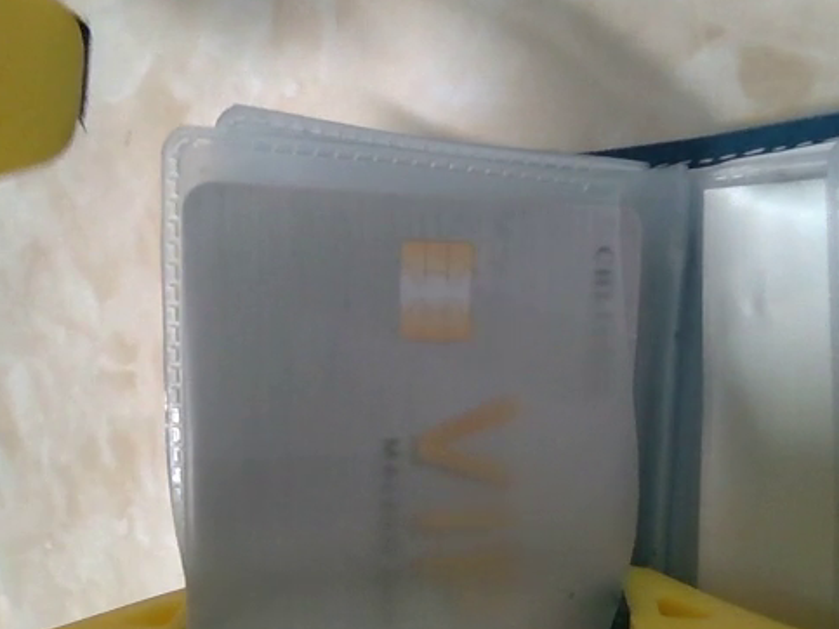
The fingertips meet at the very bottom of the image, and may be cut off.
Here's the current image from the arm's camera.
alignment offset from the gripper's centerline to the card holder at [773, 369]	4 centimeters to the right and 3 centimeters up
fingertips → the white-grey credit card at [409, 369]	4 centimeters
